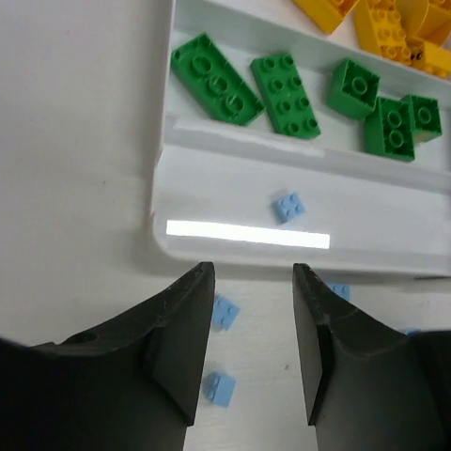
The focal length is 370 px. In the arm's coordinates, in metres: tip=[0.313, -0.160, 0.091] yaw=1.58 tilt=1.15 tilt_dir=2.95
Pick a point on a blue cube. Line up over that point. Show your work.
Blue cube: pixel (225, 310)
Going straight down, the gripper lands at: (207, 284)
Error right in the picture ≈ 0.010 m
Error up in the picture ≈ -0.016 m
Picture right, in the arm's axes = (cos(yaw), sin(yaw)) = (cos(1.58), sin(1.58)) = (-0.009, 1.000)
Picture up, in the arm's axes = (-sin(yaw), cos(yaw)) = (-1.000, -0.009)
Move = error right × picture right + error up × picture up = 0.010 × (-0.009, 1.000) + (-0.016) × (-1.000, -0.009) = (0.016, 0.010) m
Target = tip + move = (0.313, -0.160) + (0.016, 0.010) = (0.329, -0.150) m
Distance to move = √(0.016² + 0.010²) = 0.019 m
Lined up to begin with (within 0.02 m)? 0.019 < 0.02, so yes
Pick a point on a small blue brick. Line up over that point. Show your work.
Small blue brick: pixel (287, 207)
Going straight down, the gripper lands at: (207, 284)
Error right in the picture ≈ 0.049 m
Error up in the picture ≈ 0.052 m
Picture right, in the arm's axes = (cos(yaw), sin(yaw)) = (cos(1.58), sin(1.58)) = (-0.009, 1.000)
Picture up, in the arm's axes = (-sin(yaw), cos(yaw)) = (-1.000, -0.009)
Move = error right × picture right + error up × picture up = 0.049 × (-0.009, 1.000) + 0.052 × (-1.000, -0.009) = (-0.052, 0.049) m
Target = tip + move = (0.313, -0.160) + (-0.052, 0.049) = (0.261, -0.111) m
Distance to move = √((-0.052)² + 0.049²) = 0.071 m
Lined up to begin with (within 0.02 m)? 0.071 ≥ 0.02, so no
